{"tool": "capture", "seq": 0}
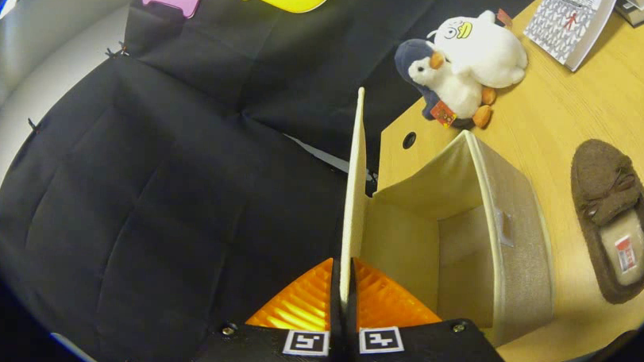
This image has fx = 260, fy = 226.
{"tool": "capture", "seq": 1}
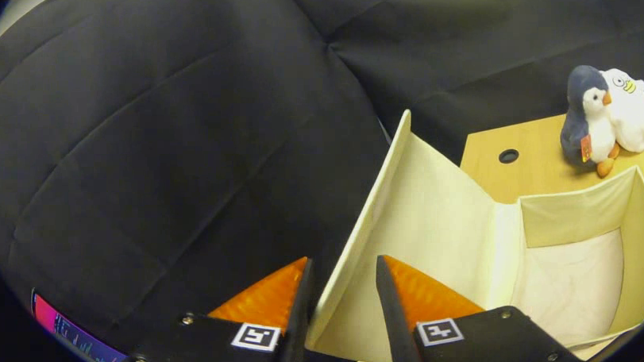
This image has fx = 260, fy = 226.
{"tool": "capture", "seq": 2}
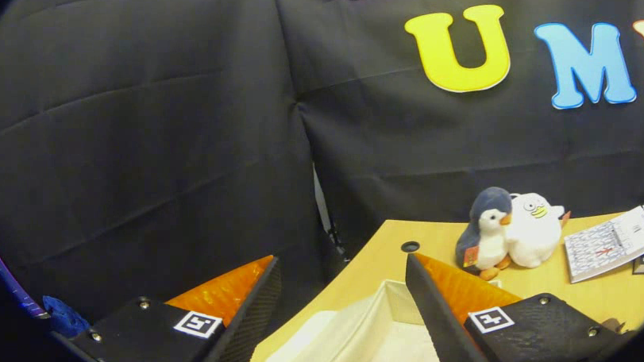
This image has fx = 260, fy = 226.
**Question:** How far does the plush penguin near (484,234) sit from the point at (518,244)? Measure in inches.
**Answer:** 3.6 inches

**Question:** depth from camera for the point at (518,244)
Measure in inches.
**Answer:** 16.8 inches

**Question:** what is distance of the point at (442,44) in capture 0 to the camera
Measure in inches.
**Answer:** 15.5 inches

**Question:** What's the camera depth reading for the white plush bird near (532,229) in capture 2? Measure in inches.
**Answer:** 16.1 inches

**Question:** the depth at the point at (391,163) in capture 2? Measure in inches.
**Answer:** 35.5 inches

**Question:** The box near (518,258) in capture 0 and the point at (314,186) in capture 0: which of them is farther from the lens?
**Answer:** the point at (314,186) in capture 0

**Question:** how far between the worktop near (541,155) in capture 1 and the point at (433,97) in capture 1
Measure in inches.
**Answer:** 17.1 inches

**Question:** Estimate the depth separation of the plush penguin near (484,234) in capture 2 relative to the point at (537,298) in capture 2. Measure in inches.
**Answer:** 15.7 inches

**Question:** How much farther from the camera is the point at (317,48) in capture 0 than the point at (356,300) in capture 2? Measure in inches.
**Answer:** 6.9 inches

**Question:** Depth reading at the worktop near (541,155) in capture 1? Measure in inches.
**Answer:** 18.3 inches

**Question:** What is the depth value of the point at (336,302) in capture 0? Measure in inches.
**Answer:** 3.9 inches

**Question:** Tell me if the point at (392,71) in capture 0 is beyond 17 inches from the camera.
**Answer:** yes

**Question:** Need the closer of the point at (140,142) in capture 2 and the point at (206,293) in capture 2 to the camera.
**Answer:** the point at (206,293) in capture 2

